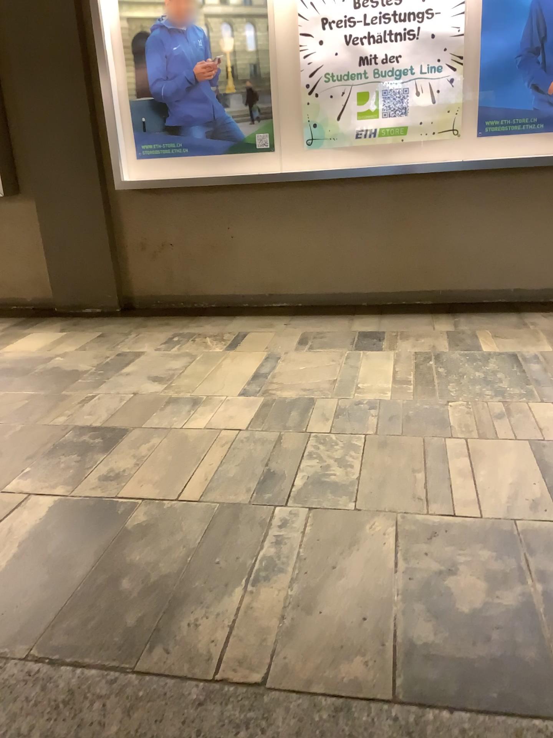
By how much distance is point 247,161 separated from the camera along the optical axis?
138 inches

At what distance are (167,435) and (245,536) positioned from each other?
682mm

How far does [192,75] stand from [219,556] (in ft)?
9.40

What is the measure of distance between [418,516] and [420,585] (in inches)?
10.5

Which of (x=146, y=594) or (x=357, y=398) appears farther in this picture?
(x=357, y=398)

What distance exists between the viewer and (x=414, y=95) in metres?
3.24

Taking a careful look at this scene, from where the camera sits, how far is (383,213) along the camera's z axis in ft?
11.5

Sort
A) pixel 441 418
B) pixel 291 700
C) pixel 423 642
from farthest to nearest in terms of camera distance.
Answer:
pixel 441 418 > pixel 423 642 > pixel 291 700

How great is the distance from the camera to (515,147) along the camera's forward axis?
10.4 feet

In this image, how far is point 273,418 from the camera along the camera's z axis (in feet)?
7.14

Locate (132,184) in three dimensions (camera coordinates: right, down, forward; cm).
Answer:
(-86, -106, 369)

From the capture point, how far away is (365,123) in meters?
3.33

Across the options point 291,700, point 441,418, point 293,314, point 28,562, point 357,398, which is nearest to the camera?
point 291,700

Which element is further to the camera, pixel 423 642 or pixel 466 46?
pixel 466 46

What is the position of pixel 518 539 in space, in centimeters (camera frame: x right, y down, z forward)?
(57, 41, 143)

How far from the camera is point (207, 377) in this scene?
262 cm

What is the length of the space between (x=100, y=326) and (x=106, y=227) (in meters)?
0.64

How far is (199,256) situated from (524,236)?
1902 millimetres

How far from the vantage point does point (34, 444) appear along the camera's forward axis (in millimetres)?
2096

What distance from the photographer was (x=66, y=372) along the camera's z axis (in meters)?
2.81

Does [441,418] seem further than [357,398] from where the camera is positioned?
No

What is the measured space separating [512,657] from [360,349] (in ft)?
6.18

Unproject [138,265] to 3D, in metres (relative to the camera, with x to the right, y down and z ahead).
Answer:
(-0.87, -0.61, 3.91)
